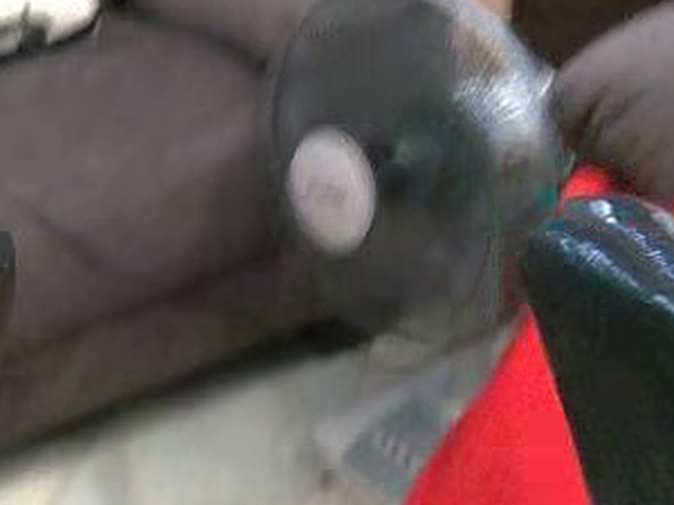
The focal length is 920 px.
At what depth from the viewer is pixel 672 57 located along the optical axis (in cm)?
58.1

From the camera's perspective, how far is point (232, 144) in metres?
0.938

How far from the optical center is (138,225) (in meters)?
0.903

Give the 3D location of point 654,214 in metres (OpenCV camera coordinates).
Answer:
(0.031, -0.004, 0.096)

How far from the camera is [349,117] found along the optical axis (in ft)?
2.582

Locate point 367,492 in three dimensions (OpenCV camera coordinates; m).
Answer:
(0.028, 0.248, 0.978)

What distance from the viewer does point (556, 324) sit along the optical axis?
0.333ft

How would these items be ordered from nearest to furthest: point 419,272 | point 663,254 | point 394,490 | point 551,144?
point 663,254
point 551,144
point 419,272
point 394,490

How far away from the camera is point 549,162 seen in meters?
0.672

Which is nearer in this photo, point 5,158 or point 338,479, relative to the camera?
point 5,158

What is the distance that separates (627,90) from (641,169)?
0.051 m

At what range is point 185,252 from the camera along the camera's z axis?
94.9 centimetres

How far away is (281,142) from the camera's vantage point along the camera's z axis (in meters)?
0.831

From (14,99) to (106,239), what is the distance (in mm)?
181

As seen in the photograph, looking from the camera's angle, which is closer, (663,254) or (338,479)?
(663,254)

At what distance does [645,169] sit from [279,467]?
62.0 cm

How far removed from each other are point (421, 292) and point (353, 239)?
0.073 meters

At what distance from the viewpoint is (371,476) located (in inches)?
38.22

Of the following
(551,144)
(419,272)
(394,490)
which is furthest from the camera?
(394,490)

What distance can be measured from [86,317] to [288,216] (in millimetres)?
253

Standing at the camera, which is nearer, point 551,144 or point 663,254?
point 663,254

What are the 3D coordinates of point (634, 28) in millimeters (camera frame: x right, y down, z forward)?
(195, -150, 630)

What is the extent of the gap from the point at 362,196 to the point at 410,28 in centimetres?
14.4
